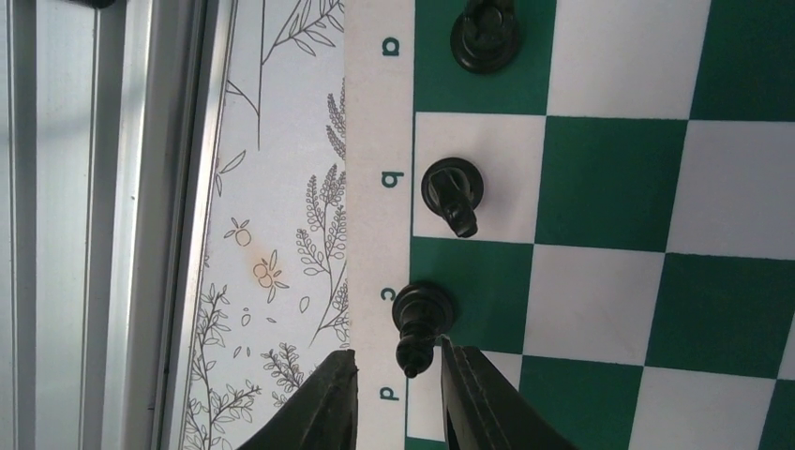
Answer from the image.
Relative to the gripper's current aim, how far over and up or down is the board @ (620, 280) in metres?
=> right 0.063 and up 0.006
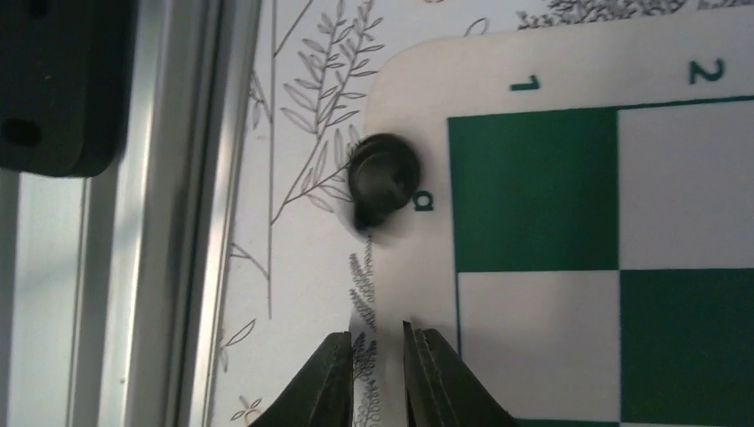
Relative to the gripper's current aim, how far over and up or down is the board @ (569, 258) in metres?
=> right 0.043 and up 0.024
